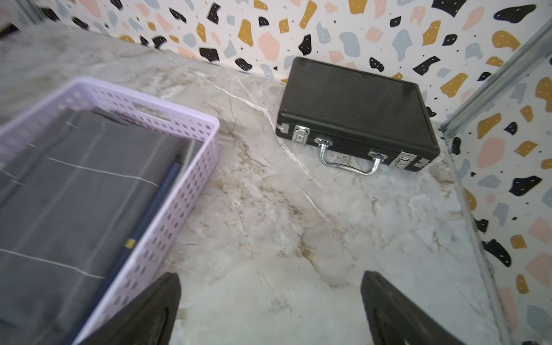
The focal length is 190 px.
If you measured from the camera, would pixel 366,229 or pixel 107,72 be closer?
Should be pixel 366,229.
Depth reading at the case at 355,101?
Somewhere near 0.383 meters.
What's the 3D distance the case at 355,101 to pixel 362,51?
It comes to 0.139 meters.
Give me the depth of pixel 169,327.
That's 0.087 meters.
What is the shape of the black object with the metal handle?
It is a flat rectangular box.
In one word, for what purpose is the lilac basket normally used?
Storage
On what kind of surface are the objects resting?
A marble-patterned surface
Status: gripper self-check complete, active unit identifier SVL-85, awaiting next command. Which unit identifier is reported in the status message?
Unit identifier SVL-85
